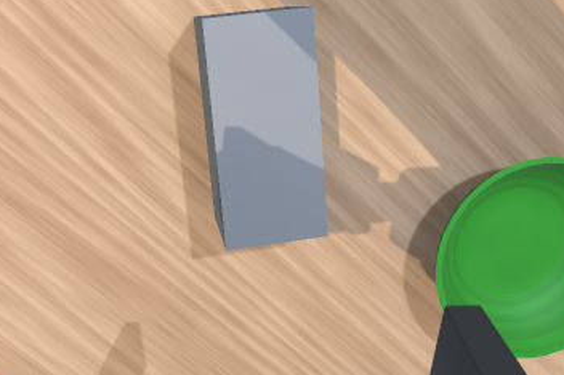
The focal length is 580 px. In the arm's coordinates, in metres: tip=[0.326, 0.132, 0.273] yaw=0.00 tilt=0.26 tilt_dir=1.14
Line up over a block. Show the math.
Block: at (263, 125)
Where the gripper would land: (166, 133)
Offset right in the image ≈ 0.038 m
Offset up in the image ≈ 0.011 m
Image right, in the arm's axes = (cos(yaw), sin(yaw)) = (cos(0.00), sin(0.00)) = (1.000, 0.000)
Image up, in the arm's axes = (-sin(yaw), cos(yaw)) = (0.000, 1.000)
Move = offset right · image right + offset up · image up = 0.038 · (1.000, 0.000) + 0.011 · (0.000, 1.000) = (0.038, 0.011) m
New position = tip + move = (0.326, 0.132) + (0.038, 0.011) = (0.364, 0.143) m
Length of the move = √(0.038² + 0.011²) = 0.040 m
Lined up already (within 0.02 m)? 0.040 ≥ 0.02, so no
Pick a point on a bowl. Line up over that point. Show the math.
Bowl: at (540, 252)
Where the gripper would land: (166, 133)
Offset right in the image ≈ 0.195 m
Offset up in the image ≈ -0.068 m
Image right, in the arm's axes = (cos(yaw), sin(yaw)) = (cos(0.00), sin(0.00)) = (1.000, 0.000)
Image up, in the arm's axes = (-sin(yaw), cos(yaw)) = (0.000, 1.000)
Move = offset right · image right + offset up · image up = 0.195 · (1.000, 0.000) + (-0.068) · (0.000, 1.000) = (0.195, -0.068) m
New position = tip + move = (0.326, 0.132) + (0.195, -0.068) = (0.521, 0.064) m
Length of the move = √(0.195² + (-0.068)²) = 0.207 m
Lined up already (within 0.02 m)? 0.207 ≥ 0.02, so no
